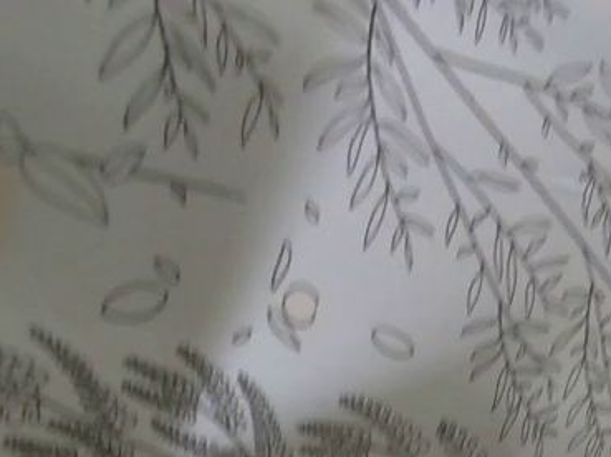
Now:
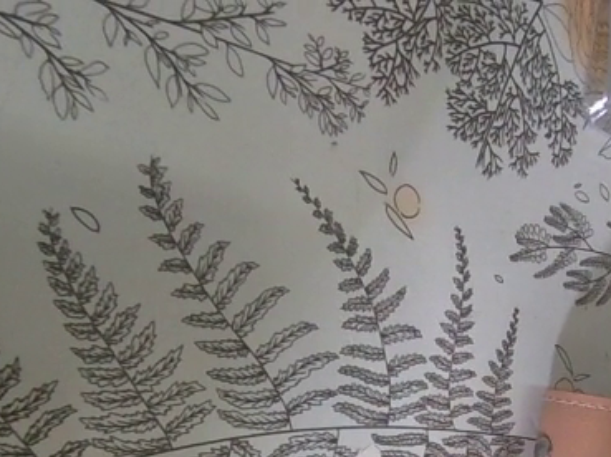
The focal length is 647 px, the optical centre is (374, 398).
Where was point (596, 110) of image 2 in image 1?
out of view
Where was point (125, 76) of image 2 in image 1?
out of view
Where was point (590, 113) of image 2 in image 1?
out of view
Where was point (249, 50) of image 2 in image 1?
out of view
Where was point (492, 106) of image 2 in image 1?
out of view
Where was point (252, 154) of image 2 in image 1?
out of view
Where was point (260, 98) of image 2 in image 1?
out of view
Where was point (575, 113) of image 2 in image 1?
out of view
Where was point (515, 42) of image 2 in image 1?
out of view
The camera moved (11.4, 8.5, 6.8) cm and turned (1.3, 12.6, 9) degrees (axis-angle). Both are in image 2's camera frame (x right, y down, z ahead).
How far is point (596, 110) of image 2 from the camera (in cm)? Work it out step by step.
Same point in image 1: out of view, so can't triangulate
Depth ≈ 17.7 cm
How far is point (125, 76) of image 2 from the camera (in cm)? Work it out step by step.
Same point in image 1: out of view, so can't triangulate
Depth ≈ 10.7 cm
